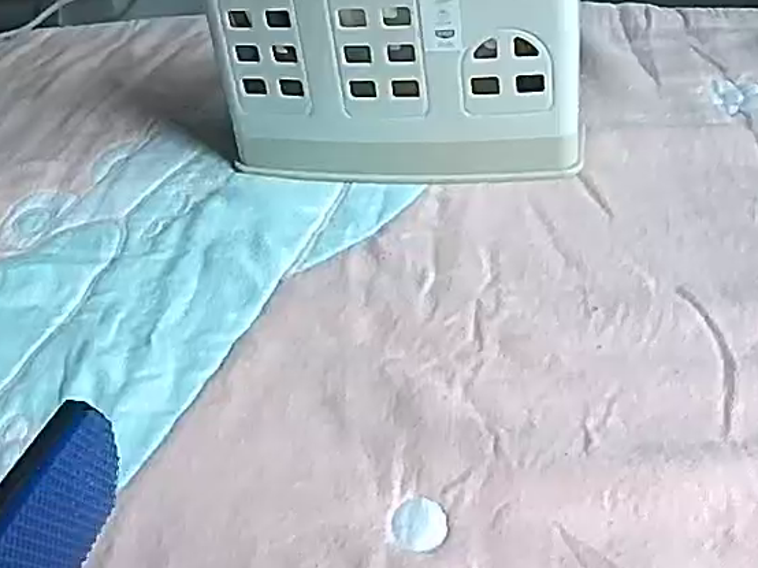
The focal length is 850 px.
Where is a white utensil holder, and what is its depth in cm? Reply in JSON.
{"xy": [364, 43], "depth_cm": 41.1}
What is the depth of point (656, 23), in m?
0.597
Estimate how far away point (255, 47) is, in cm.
42.8
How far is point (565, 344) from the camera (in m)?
0.332
